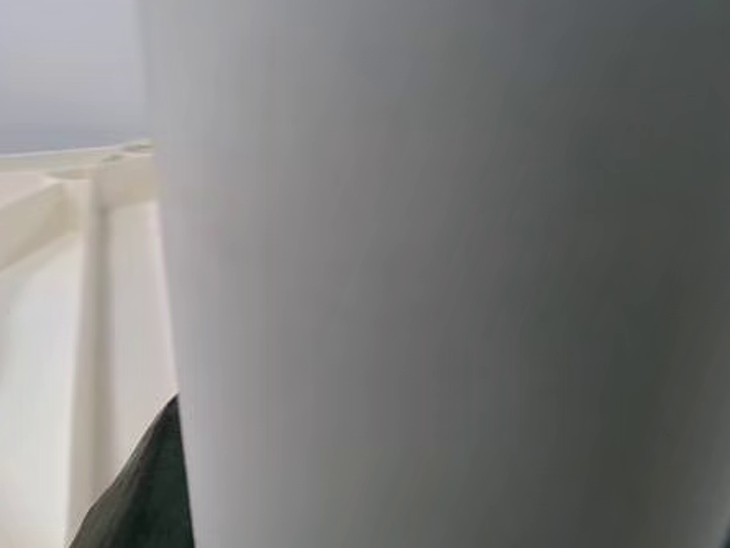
[request] Where along the depth axis is the leg @ (456, 301), counting from the camera? Use a full sentence.
[reply] From the lens, the leg @ (456, 301) is about 0.047 m away.
[request] Where along the depth axis is pixel (27, 328), counting from the camera? Use a full sentence.
[reply] From the lens, pixel (27, 328) is about 0.311 m away.
[request] Where along the depth axis is pixel (13, 307), counting from the camera? Use a full sentence.
[reply] From the lens, pixel (13, 307) is about 0.333 m away.
[request] Where along the depth axis is pixel (396, 456), counting from the camera? Use a full sentence.
[reply] From the lens, pixel (396, 456) is about 0.052 m away.
